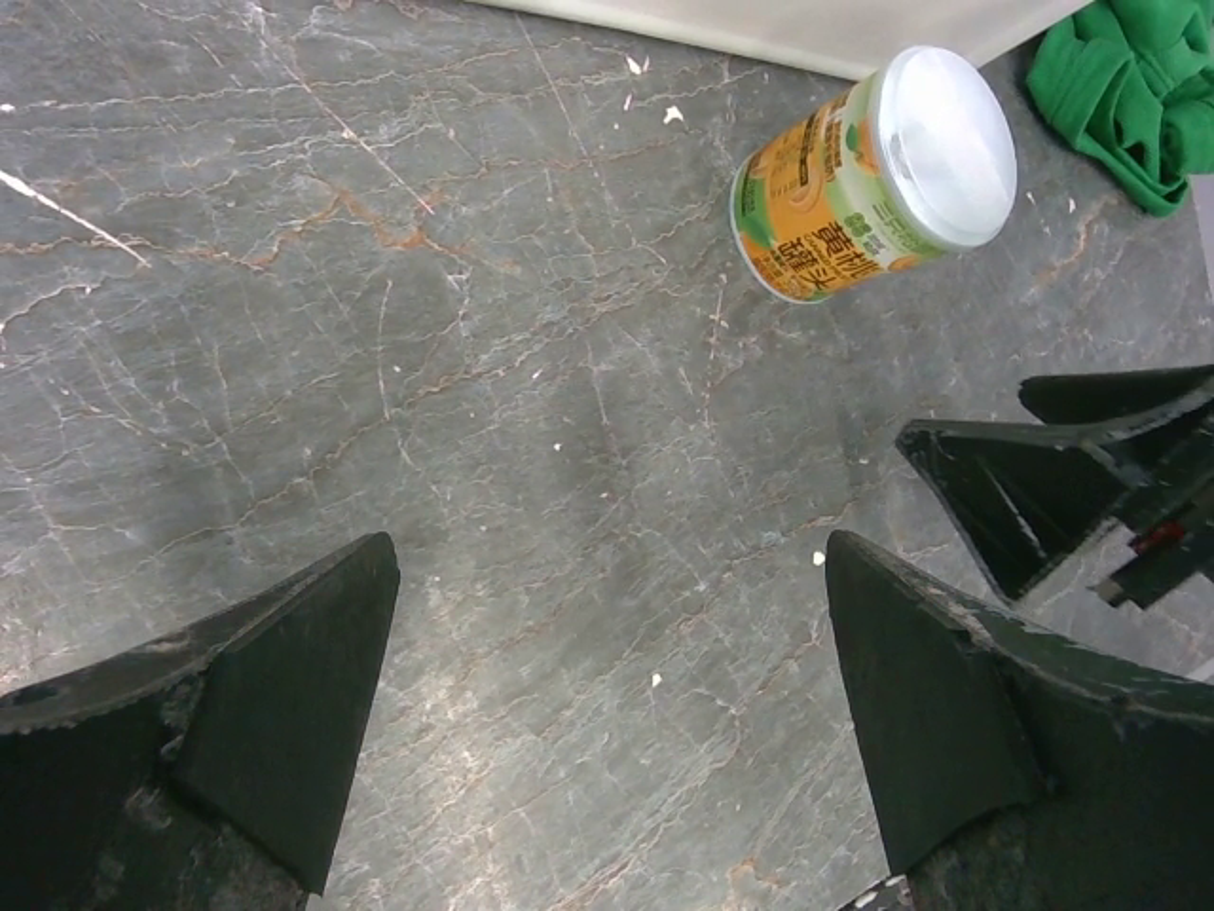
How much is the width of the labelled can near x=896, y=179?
It's about 6.9 cm across.
